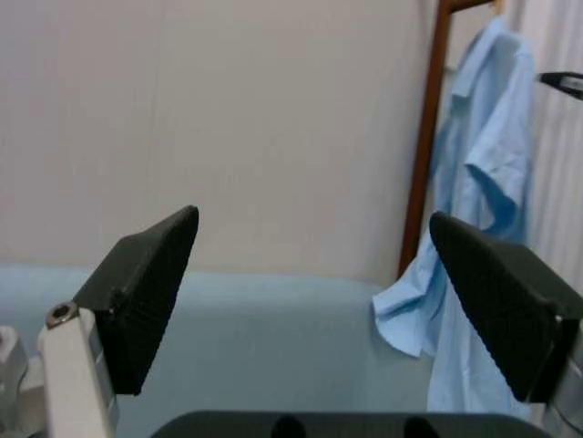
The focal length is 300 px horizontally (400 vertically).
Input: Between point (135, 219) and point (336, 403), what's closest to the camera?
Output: point (135, 219)
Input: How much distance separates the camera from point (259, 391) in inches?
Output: 25.7
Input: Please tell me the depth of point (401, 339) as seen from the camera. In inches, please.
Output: 31.5
